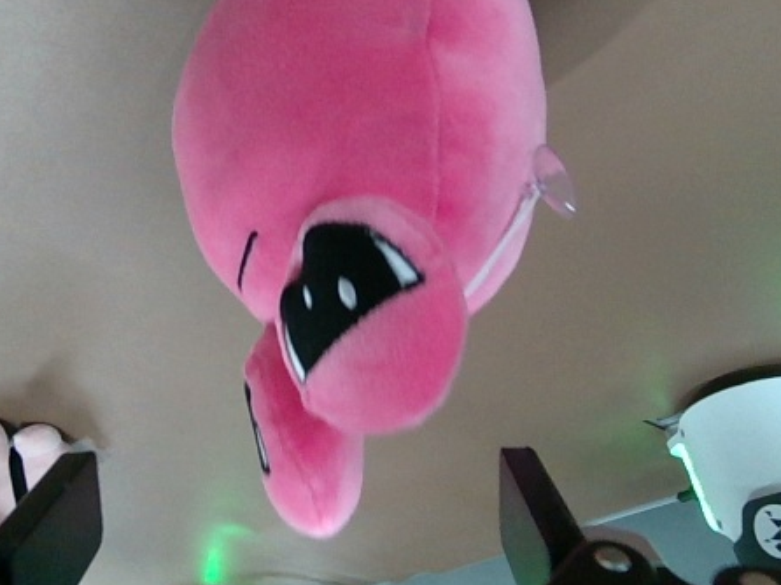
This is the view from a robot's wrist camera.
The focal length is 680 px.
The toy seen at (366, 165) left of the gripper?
Nope
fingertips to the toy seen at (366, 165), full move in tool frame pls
Right 1.7 cm / up 7.0 cm / forward 3.3 cm
